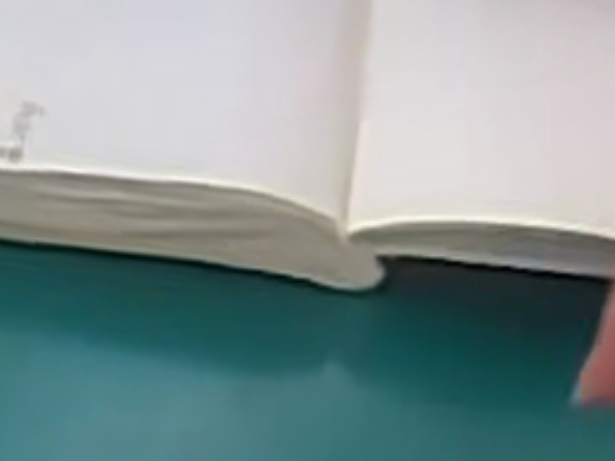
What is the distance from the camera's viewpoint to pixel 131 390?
14.76 inches

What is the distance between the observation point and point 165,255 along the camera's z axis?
1.213 feet

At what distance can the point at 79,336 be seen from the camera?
14.71 inches

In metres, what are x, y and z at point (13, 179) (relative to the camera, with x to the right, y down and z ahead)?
(-0.057, -0.010, 0.358)

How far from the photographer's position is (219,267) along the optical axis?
369mm

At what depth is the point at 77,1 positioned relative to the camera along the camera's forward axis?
1.404ft

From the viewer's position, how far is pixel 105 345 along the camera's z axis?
0.374 m

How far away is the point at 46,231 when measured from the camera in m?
0.367

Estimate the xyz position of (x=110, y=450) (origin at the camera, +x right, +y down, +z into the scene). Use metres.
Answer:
(-0.040, 0.045, 0.376)

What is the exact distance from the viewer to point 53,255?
37.1cm

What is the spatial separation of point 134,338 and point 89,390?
0.57 inches

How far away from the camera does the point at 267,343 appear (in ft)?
1.227

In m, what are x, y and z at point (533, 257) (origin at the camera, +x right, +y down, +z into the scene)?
(0.044, 0.005, 0.363)
